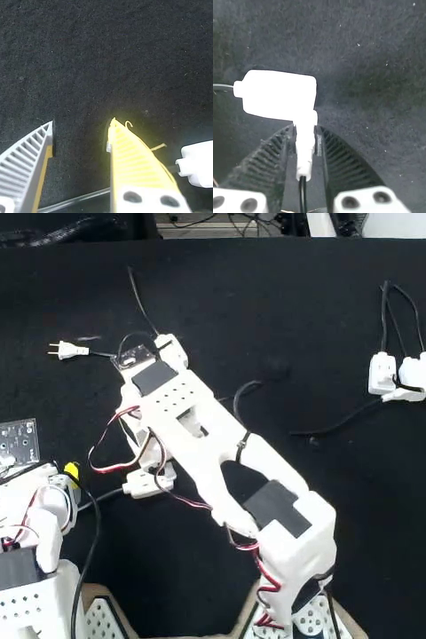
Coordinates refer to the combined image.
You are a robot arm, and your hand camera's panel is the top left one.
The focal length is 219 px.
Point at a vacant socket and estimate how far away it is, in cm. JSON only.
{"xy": [212, 160], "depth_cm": 14.4}
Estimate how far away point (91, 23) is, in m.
0.199
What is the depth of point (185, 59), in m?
0.186
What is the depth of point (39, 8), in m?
0.205
